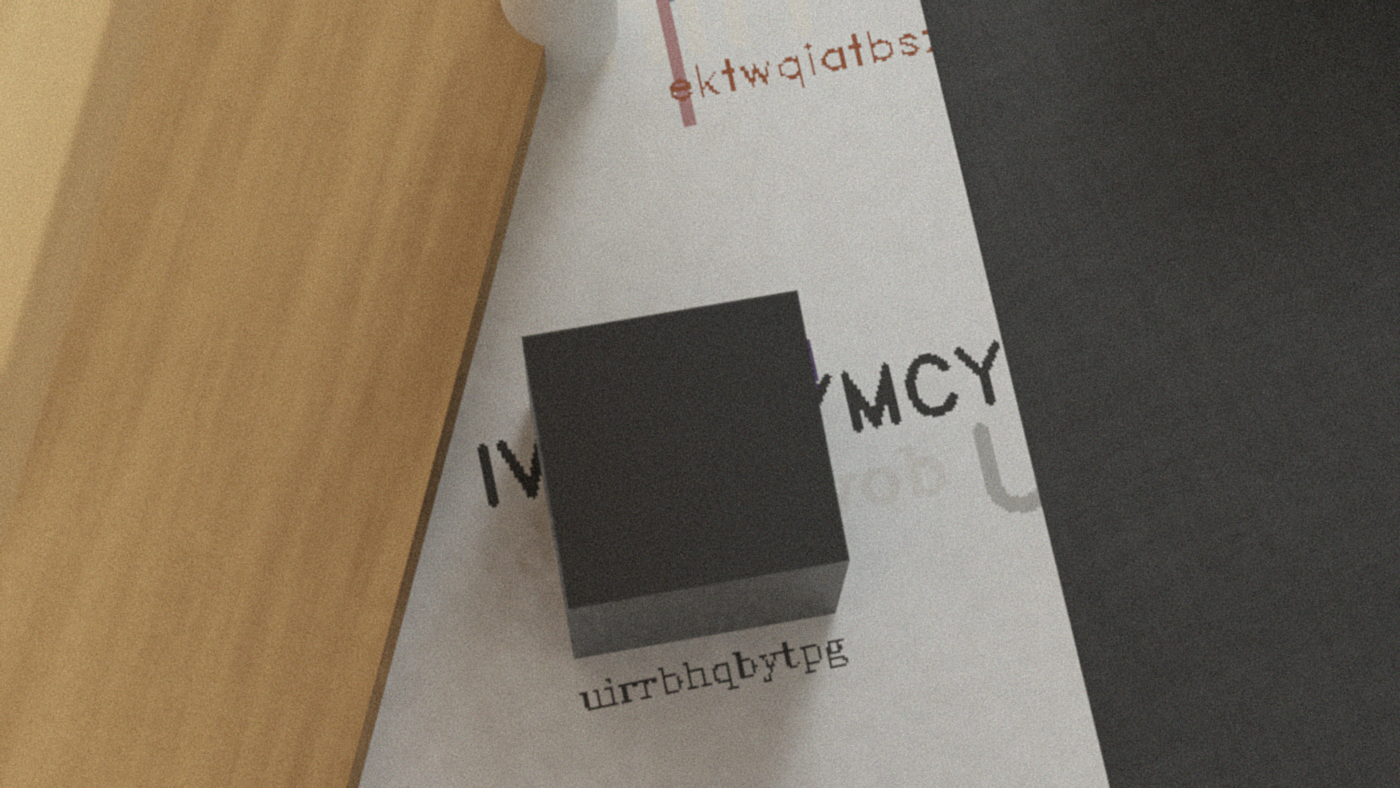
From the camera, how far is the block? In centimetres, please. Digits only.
47.5
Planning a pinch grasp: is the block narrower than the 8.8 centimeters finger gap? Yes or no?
Yes.
